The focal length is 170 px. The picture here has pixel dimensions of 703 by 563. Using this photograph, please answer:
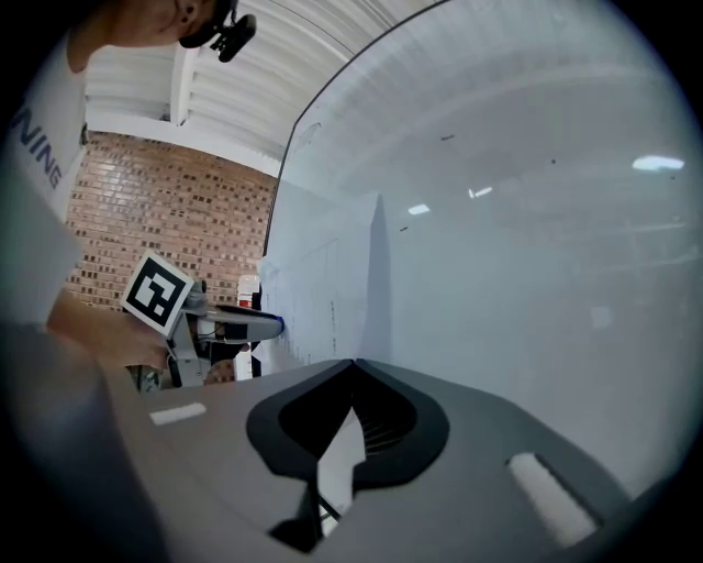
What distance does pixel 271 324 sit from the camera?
7.93 inches

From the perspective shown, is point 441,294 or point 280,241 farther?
point 280,241

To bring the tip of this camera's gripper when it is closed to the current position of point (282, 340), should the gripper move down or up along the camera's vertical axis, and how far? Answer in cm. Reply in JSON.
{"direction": "down", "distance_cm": 3.4}

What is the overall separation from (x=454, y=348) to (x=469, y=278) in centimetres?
3.5

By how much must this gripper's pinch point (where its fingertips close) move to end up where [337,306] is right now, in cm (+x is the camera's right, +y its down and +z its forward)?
(-0.6, -3.1, 3.6)

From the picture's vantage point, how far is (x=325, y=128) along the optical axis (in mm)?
222

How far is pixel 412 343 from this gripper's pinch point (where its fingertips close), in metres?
0.048

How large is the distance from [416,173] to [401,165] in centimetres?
1.8

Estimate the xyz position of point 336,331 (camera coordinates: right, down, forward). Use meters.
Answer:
(-0.014, 0.044, 0.139)

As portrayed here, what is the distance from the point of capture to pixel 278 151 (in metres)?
1.537

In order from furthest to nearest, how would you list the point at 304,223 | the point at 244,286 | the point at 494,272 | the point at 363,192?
the point at 244,286, the point at 304,223, the point at 363,192, the point at 494,272

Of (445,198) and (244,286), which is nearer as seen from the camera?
(445,198)

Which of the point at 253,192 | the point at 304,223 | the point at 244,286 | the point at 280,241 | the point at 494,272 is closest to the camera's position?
the point at 494,272

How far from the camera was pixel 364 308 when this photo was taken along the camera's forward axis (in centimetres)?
12.0

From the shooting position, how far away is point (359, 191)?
0.138m

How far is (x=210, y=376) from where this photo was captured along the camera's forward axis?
1000 mm

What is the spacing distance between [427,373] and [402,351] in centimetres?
2.0

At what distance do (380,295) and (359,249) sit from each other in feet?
0.139

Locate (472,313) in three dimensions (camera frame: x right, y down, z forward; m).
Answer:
(0.057, 0.016, 0.069)

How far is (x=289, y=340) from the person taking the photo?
0.207 meters

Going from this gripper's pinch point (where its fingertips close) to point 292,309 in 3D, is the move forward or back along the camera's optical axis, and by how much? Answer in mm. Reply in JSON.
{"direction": "forward", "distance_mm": 101}

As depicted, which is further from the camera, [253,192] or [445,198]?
[253,192]

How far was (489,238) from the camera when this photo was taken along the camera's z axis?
2.58 inches

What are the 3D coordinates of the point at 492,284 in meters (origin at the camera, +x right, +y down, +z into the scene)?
(0.064, 0.002, 0.064)

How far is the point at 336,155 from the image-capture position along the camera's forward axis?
0.179 m

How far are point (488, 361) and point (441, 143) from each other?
131mm

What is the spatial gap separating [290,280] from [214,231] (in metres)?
1.462
